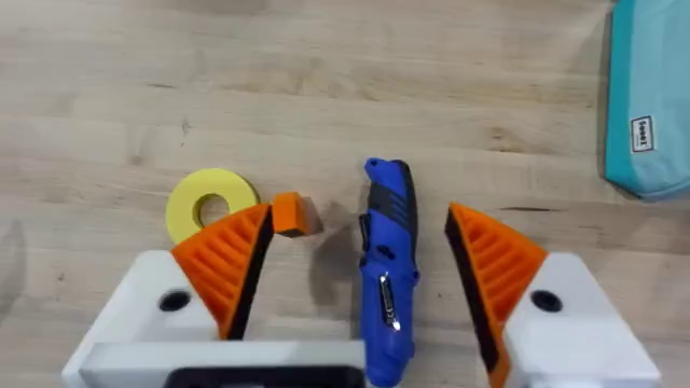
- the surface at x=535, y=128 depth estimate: 41.5cm
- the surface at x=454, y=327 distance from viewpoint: 38.1cm
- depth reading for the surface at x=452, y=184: 40.5cm
